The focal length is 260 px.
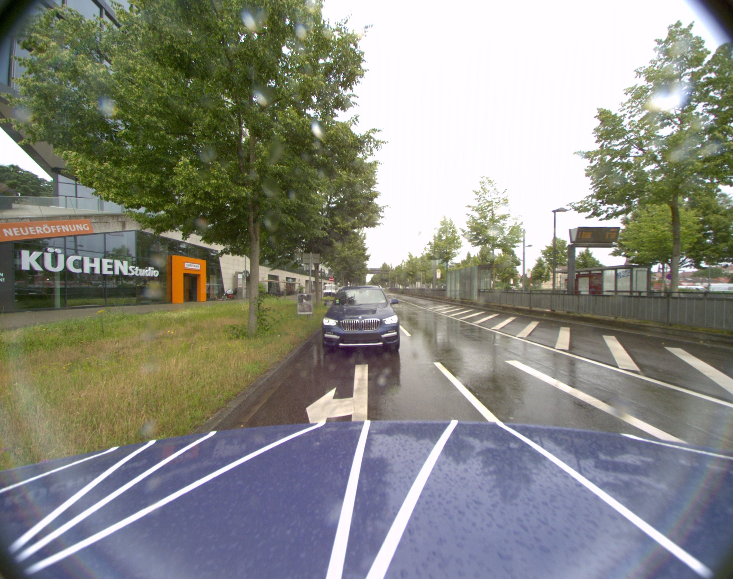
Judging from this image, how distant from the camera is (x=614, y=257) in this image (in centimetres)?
3027

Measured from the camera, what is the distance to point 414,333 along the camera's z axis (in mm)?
9543

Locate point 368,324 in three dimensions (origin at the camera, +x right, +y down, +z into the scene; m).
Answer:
(0.01, 0.69, 5.63)

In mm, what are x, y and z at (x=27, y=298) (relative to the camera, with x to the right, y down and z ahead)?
(-22813, 384, 17233)

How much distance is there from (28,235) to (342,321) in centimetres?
1773

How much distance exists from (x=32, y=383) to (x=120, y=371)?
983 millimetres

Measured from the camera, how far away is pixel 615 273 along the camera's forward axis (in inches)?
834

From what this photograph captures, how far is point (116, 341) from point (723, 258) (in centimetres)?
4233

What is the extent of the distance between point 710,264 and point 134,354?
3984cm

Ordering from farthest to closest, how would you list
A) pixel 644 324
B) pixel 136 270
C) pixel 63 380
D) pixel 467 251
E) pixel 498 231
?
pixel 467 251
pixel 136 270
pixel 498 231
pixel 644 324
pixel 63 380

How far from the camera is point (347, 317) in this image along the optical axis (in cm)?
600

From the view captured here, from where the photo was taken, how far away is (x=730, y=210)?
20.6 m

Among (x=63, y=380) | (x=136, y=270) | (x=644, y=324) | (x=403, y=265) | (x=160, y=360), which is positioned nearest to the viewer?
(x=63, y=380)

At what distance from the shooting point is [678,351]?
240 inches

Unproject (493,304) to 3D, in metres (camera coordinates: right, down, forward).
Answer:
(7.97, 0.76, 16.34)

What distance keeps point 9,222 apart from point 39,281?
15.8 meters

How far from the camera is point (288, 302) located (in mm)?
20175

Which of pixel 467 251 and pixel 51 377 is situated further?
pixel 467 251

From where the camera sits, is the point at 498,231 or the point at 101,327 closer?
the point at 101,327

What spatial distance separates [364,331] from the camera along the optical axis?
221 inches

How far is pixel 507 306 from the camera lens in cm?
1463

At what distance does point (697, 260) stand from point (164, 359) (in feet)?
129

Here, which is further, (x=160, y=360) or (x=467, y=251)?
(x=467, y=251)
